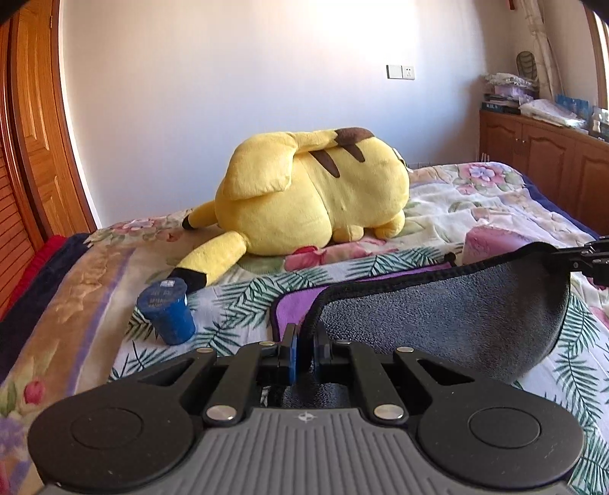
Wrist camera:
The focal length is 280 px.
I want to know how far the blue cup at column 165, row 310 is from the big yellow plush toy at column 312, row 205. Reply in plain English. They're about 31.1 cm apart.
How far does the camera sit from point column 185, row 141? Reply in plain English. I'd estimate 132.2 cm.
Estimate the distance between the camera and point column 416, row 119. Reply in plain English. Close to 142.4 cm.
From the camera's point of view, how much farther is the big yellow plush toy at column 312, row 205 than the pink tissue pack at column 491, row 243? Reply in plain English. My estimate is 13.8 cm.
Please determine how far apart the grey underside at column 449, row 324 and the pink tissue pack at column 491, row 243 are. Reply in plain English. Looks like 27.4 cm.
Camera-to-grey underside at column 449, row 324 range? Reply in plain English. Estimated at 17.0 cm.
